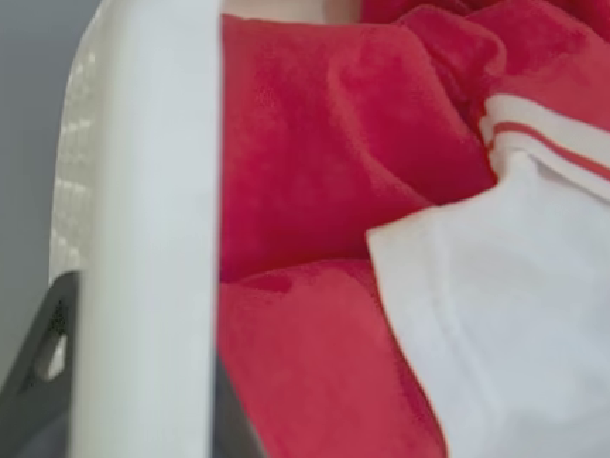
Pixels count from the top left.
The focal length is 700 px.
[request] The spot at pixel (551,291) and the spot at pixel (342,402): which of them is farther from the lens?
[reply] spot at pixel (551,291)
[request] Let me know whether the spot at pixel (274,34) is farther from the camera than 9 cm.
[reply] Yes
[request] Can you estimate how far the spot at pixel (342,402) is from the spot at pixel (407,41) (centimeters)? Round it.
[reply] 8
[request] Looking at this photo, what's the depth of the spot at pixel (599,142) (centimeters)? Round it.
[reply] 18
[request] how far apart the spot at pixel (516,379) and the spot at pixel (599,142)
[centimeters] Round it.
[reply] 6
[request] Please tell me the depth of the spot at pixel (407,41) as seen from the camera. [centimeters] Round it.
[reply] 17
[request] Estimate the camera's range to the spot at pixel (516,379). [centimeters] Round it.
[reply] 18
[request] What distance separates the spot at pixel (597,96) from the camera (centimeters)? Round it.
[reply] 18
